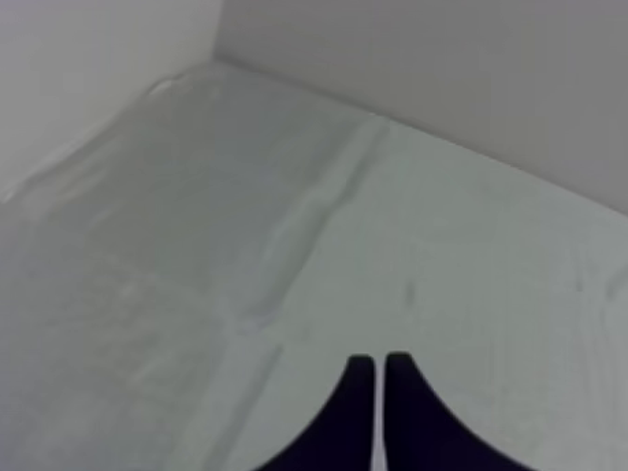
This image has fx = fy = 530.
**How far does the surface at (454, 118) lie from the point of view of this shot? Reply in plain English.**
The surface at (454, 118) lies at roughly 0.587 meters from the camera.

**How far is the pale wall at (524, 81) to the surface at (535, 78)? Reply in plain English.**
Between the pale wall at (524, 81) and the surface at (535, 78), the distance is 0.013 meters.

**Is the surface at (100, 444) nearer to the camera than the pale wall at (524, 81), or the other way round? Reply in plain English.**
In this photo, of the pale wall at (524, 81) and the surface at (100, 444), the one closer to the camera is the surface at (100, 444).

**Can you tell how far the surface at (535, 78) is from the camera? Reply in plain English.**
The camera is separated from the surface at (535, 78) by 0.528 meters.

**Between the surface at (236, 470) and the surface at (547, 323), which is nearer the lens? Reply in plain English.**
Of the surface at (547, 323) and the surface at (236, 470), the one in front from the camera's view is the surface at (236, 470).

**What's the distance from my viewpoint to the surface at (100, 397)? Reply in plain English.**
The distance from the camera to the surface at (100, 397) is 0.293 meters.

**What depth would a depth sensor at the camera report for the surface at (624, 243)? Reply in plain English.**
The camera is separated from the surface at (624, 243) by 0.509 meters.

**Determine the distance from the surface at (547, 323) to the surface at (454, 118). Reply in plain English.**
The distance of the surface at (547, 323) from the surface at (454, 118) is about 0.285 meters.

